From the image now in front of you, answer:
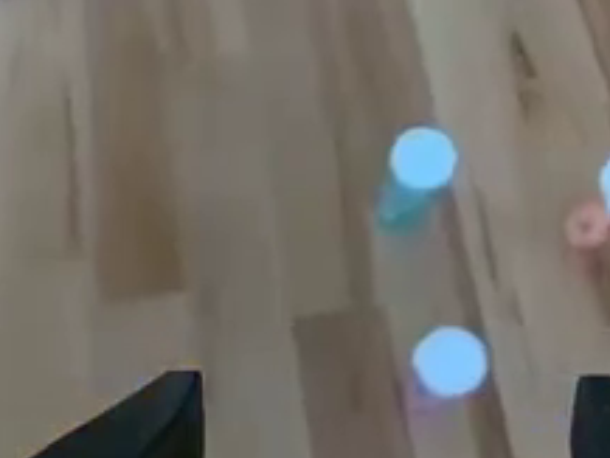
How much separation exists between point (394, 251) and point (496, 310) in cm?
5.4

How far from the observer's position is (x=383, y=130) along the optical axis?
447 millimetres

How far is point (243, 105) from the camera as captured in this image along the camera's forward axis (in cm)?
44.6

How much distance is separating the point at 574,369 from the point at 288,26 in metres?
0.22

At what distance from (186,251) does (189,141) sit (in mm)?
56

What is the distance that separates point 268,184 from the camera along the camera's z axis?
43.2 cm

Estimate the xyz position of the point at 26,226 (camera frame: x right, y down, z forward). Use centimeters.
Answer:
(-12.6, -0.1, 41.6)

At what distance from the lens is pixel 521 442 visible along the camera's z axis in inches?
15.62

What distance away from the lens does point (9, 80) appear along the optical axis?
0.44 meters

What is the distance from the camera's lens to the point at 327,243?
42.4 centimetres

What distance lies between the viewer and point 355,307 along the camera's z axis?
41.3cm

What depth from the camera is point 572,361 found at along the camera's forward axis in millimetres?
412

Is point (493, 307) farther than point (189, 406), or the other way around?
point (493, 307)

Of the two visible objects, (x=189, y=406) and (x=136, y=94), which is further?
(x=136, y=94)

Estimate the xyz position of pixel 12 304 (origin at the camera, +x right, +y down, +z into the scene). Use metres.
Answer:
(-0.129, 0.034, 0.402)

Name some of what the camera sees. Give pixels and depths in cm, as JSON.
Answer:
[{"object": "white-capped bottle", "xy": [445, 363], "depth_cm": 34.3}]

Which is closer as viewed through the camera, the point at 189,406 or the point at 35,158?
the point at 189,406

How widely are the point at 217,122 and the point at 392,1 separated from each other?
0.11 m
